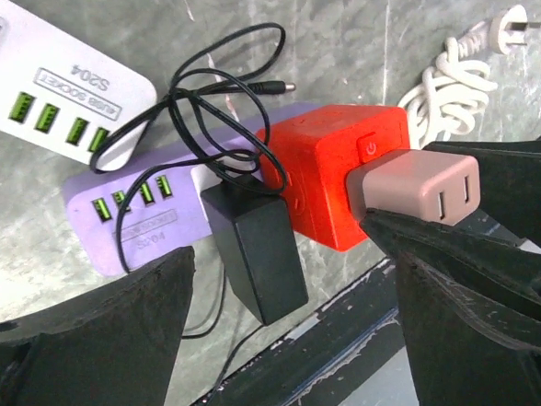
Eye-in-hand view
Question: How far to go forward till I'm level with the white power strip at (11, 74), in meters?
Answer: 0.061 meters

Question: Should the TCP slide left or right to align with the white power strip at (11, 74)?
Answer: Left

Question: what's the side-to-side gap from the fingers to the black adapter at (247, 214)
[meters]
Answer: Left by 0.024 meters

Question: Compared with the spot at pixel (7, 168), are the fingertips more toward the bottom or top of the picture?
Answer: Bottom

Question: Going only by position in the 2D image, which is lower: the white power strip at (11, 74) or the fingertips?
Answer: The fingertips

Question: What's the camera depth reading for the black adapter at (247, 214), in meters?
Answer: 0.186 meters

